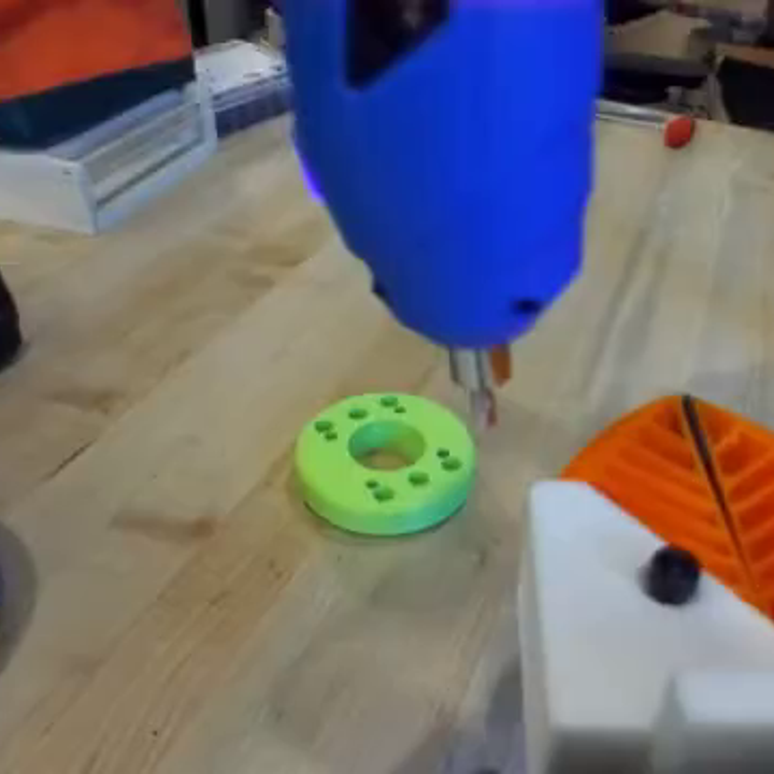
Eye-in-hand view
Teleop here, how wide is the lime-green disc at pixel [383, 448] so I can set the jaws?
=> approx. 8.5 centimetres
